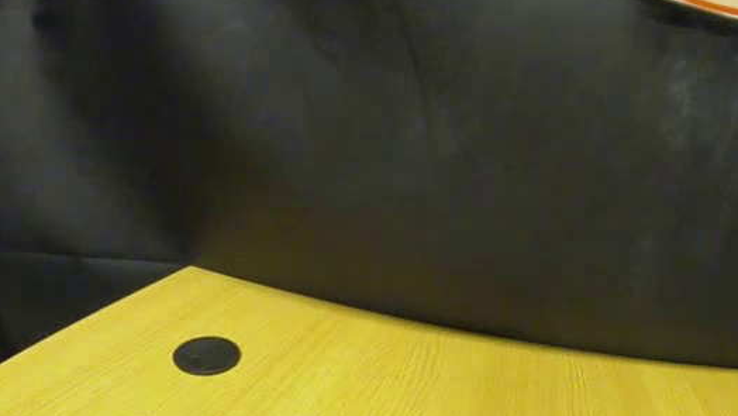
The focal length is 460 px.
the spot at pixel <464, 289> distance to camera: 323 mm
the spot at pixel <720, 261> depth estimate: 248 mm
the spot at pixel <542, 244> → the spot at pixel <720, 261> length: 137 mm
lens-to-spot at pixel <328, 301> distance: 377 mm
